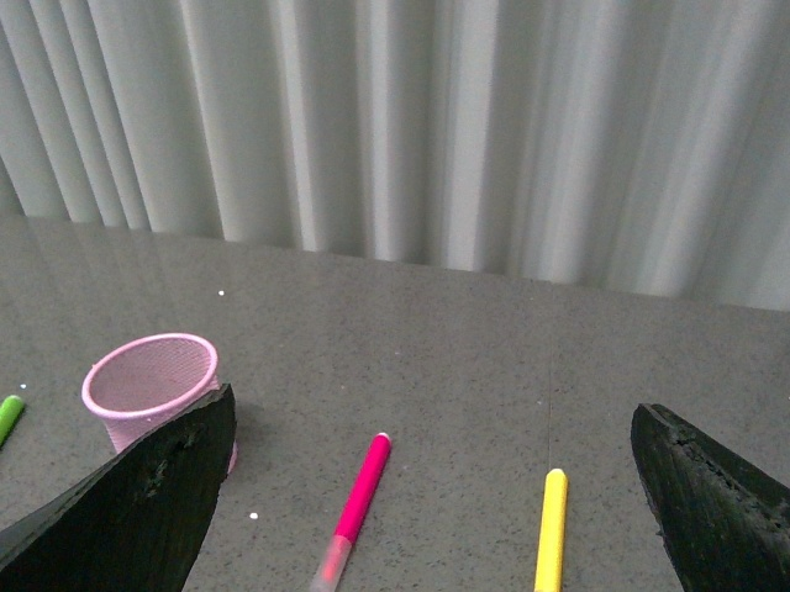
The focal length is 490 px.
Input: Should the hand be moved left or right to match up with the yellow pen at pixel (551,529)?
Output: Right.
Input: Give me the depth of the pink pen at pixel (357,500). Roughly is fine.
Output: 35 cm.
Input: Could you work out how far sideways the hand needs to shift to line up with the pink pen at pixel (357,500)? Roughly is fine.
Output: 4 cm to the left.
Input: What's the remaining forward stroke to the yellow pen at pixel (551,529)? Roughly is fine.
Output: 13 cm.
